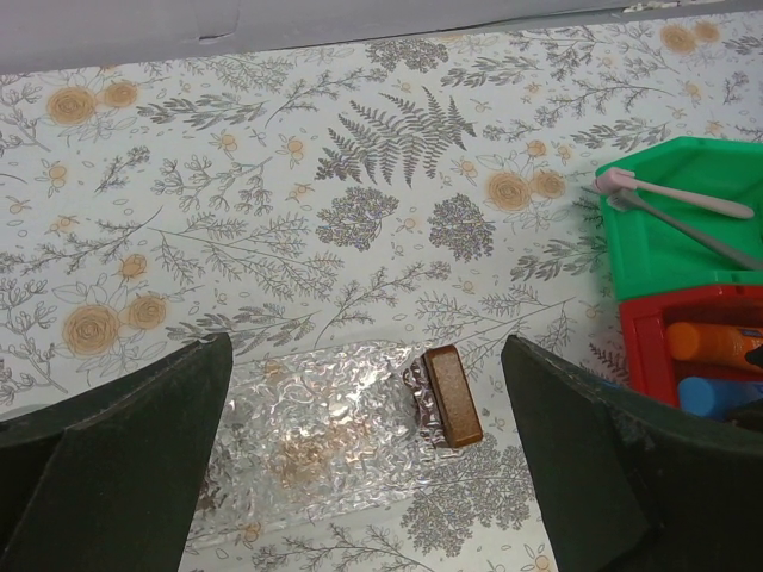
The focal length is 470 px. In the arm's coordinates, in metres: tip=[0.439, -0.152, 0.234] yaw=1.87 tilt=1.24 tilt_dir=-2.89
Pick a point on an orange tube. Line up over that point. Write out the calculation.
Orange tube: at (713, 344)
Going straight down, the gripper lands at: (333, 414)
Offset right in the picture ≈ 0.268 m
Offset up in the picture ≈ 0.046 m
Picture right, in the arm's axes = (cos(yaw), sin(yaw)) = (cos(1.87), sin(1.87)) = (-0.295, 0.956)
Picture up, in the arm's axes = (-sin(yaw), cos(yaw)) = (-0.956, -0.295)
Move = offset right × picture right + offset up × picture up = 0.268 × (-0.295, 0.956) + 0.046 × (-0.956, -0.295) = (-0.123, 0.243) m
Target = tip + move = (0.439, -0.152) + (-0.123, 0.243) = (0.316, 0.091) m
Distance to move = √((-0.123)² + 0.243²) = 0.272 m
Lined up already (within 0.02 m)? 0.272 ≥ 0.02, so no
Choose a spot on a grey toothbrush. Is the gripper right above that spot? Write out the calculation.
Grey toothbrush: at (624, 199)
Going straight down, the gripper lands at: (333, 414)
Offset right in the picture ≈ 0.223 m
Offset up in the picture ≈ 0.164 m
Picture right, in the arm's axes = (cos(yaw), sin(yaw)) = (cos(1.87), sin(1.87)) = (-0.295, 0.956)
Picture up, in the arm's axes = (-sin(yaw), cos(yaw)) = (-0.956, -0.295)
Move = offset right × picture right + offset up × picture up = 0.223 × (-0.295, 0.956) + 0.164 × (-0.956, -0.295) = (-0.223, 0.165) m
Target = tip + move = (0.439, -0.152) + (-0.223, 0.165) = (0.216, 0.013) m
Distance to move = √((-0.223)² + 0.165²) = 0.277 m
Lined up (within 0.02 m)? 0.277 ≥ 0.02, so no
